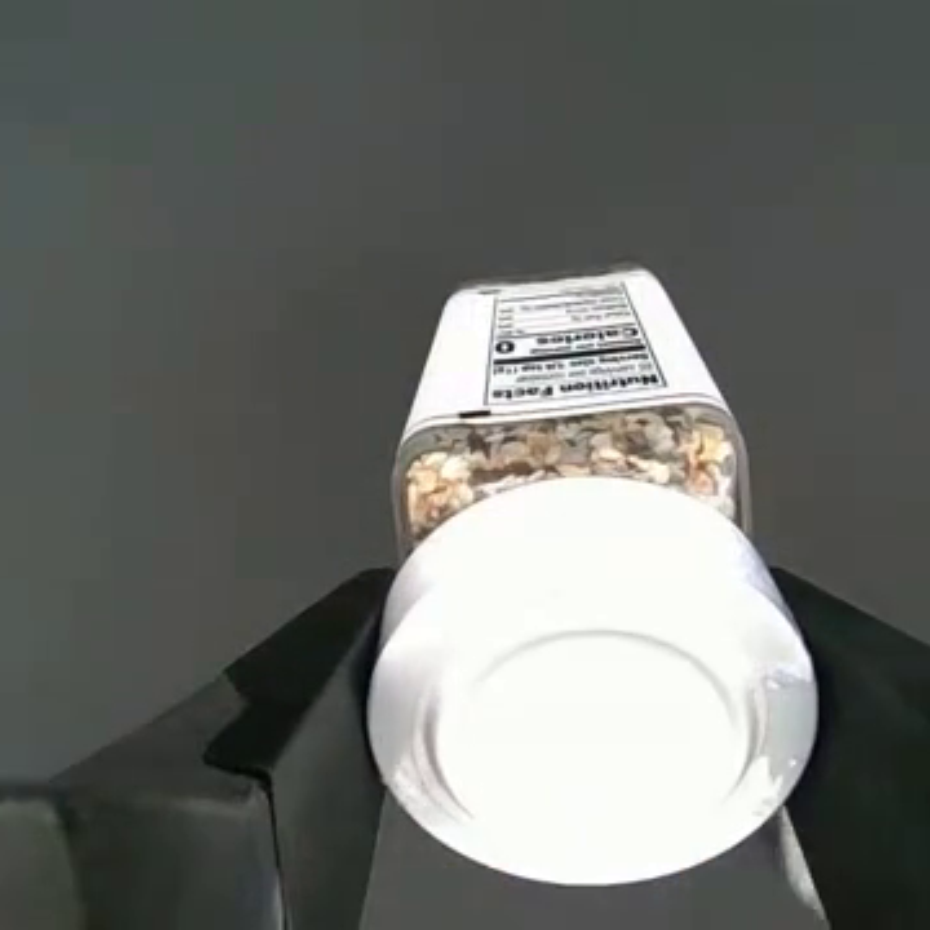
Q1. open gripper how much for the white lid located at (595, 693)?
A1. I'd say 4.2 centimeters.

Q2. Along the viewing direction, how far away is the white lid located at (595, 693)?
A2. That's 7.9 centimeters.

